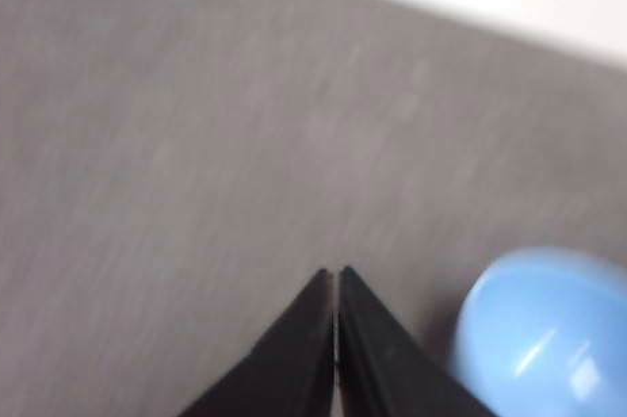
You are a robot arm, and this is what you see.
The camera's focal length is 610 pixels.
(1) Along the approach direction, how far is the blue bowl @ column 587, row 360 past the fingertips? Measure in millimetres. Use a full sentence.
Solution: The fingertips would draw even with the blue bowl @ column 587, row 360 after a forward move of 151 millimetres.
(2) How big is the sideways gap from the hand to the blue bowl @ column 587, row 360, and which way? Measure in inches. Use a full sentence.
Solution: To line the gripper up with the blue bowl @ column 587, row 360, it needs to move 5.0 inches right.
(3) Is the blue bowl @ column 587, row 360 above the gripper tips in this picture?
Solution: No.
